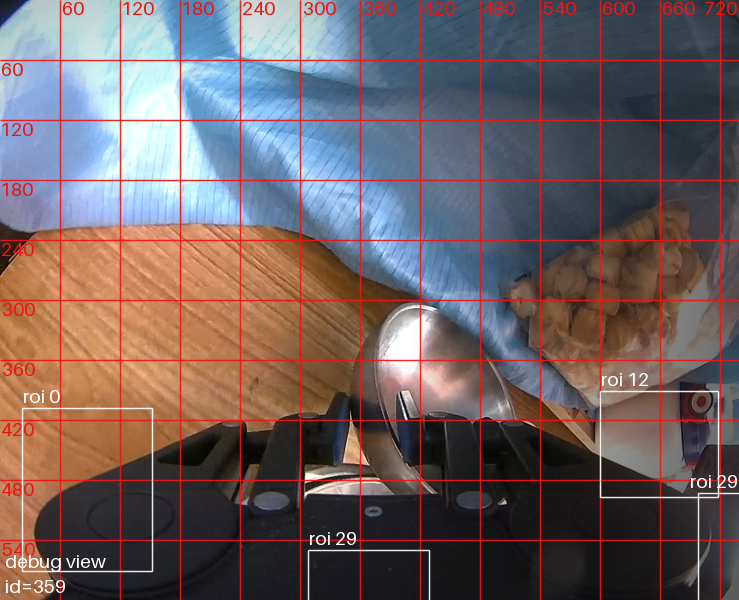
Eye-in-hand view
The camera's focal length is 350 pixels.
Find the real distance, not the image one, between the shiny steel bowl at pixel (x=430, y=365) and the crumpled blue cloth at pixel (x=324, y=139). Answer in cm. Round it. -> 14
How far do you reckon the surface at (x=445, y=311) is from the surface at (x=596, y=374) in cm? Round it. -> 13
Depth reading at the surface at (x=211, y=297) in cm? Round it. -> 18
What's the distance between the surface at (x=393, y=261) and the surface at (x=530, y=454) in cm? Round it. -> 13
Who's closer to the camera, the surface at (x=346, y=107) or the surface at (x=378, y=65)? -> surface at (x=378, y=65)
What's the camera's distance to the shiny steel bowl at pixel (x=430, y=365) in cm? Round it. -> 19
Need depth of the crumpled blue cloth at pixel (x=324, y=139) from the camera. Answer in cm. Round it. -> 17
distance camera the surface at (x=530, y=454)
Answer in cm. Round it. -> 7
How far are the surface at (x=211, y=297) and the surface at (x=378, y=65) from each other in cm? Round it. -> 16
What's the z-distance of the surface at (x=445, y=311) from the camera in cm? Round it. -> 20
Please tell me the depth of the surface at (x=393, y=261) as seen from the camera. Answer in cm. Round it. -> 19
